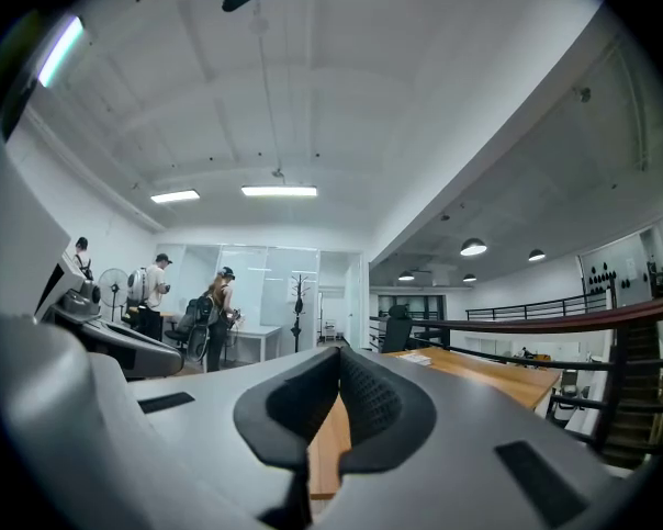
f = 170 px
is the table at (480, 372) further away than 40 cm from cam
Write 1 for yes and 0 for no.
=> 1
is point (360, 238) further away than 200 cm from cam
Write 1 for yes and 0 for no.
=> 1
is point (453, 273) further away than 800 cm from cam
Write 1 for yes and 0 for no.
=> 0
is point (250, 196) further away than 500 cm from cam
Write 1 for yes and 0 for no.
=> 0
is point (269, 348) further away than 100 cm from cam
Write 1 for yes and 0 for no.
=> 1
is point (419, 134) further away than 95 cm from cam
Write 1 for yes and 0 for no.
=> 1
